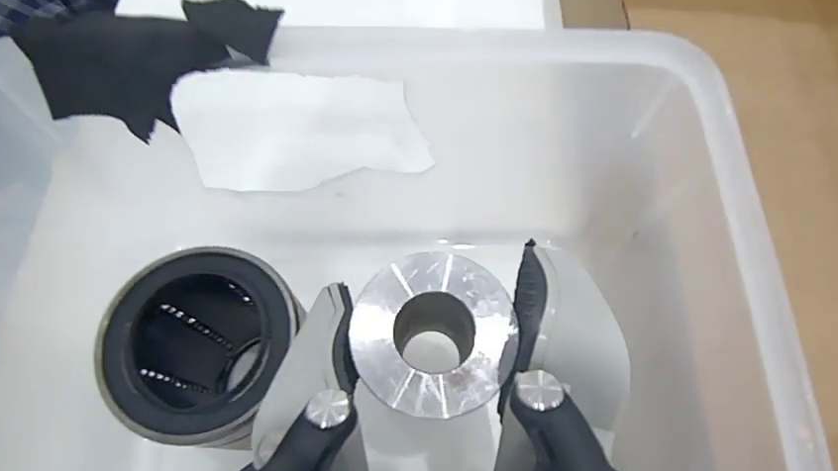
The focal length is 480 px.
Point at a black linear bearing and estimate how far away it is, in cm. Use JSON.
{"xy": [192, 349], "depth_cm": 14.7}
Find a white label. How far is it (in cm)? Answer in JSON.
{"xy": [298, 129], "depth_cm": 14.1}
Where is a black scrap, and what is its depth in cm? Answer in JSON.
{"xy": [122, 67], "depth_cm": 11.7}
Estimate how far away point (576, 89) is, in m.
0.13
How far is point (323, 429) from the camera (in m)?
0.08
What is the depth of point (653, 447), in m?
0.14
